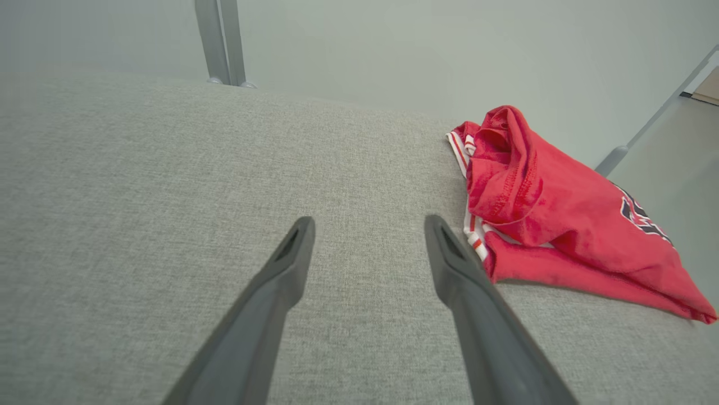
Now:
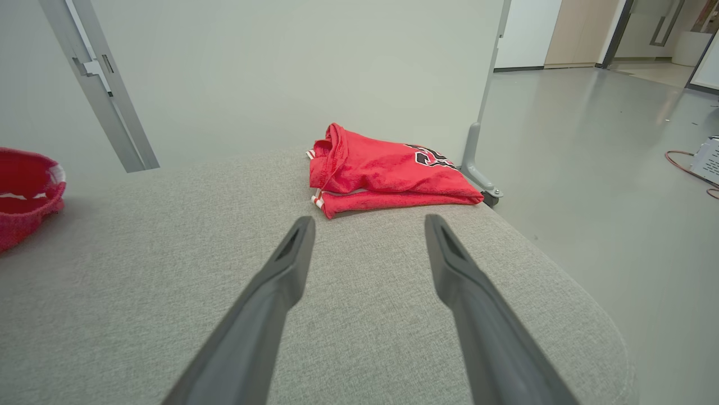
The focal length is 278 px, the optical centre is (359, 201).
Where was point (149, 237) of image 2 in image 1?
[214, 215]
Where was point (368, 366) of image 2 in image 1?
out of view
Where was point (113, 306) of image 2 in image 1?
[131, 346]
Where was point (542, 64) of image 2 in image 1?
[693, 91]
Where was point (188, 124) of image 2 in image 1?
[289, 38]
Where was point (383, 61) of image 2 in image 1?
[558, 28]
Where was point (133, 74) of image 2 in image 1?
out of view
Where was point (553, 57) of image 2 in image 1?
[708, 88]
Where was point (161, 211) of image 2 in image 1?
[239, 169]
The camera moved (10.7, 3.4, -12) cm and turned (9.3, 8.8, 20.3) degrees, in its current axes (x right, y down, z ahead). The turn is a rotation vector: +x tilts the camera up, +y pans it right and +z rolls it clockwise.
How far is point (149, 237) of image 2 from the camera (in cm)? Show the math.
Same point in image 1: (214, 215)
Lens distortion: small
With the camera's turn undone = (214, 215) rotated by (-9.3, -8.8, -20.3) degrees = (173, 329)
Shift in y = 329 - 237 = 92 px
Pixels from centre = 329 - 201 = 128 px
Depth = (focal length * move down - pixels from centre * move ahead) / shift = (278 * 3.4 - 128 * (-12)) / 92 = (945.2 - (-1536)) / 92 = 2481.2 / 92 = 27.0 cm
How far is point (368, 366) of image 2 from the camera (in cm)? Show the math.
Same point in image 1: out of view, so can't triangulate
Depth ~ 18.4 cm
